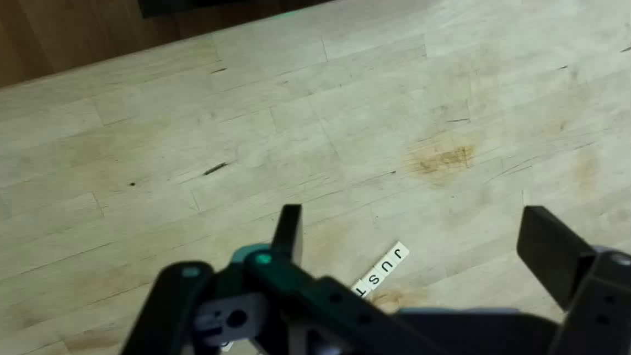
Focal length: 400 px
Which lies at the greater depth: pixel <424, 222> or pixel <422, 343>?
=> pixel <424, 222>
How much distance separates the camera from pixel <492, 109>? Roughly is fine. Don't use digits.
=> thirty-nine centimetres
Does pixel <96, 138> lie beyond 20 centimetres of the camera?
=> yes
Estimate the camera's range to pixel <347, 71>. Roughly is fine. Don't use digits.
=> thirty-five centimetres
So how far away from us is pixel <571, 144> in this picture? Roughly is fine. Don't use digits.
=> forty-three centimetres
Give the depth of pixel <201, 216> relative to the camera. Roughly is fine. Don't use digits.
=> thirty-six centimetres
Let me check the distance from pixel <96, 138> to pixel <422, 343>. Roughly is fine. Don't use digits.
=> thirty-two centimetres
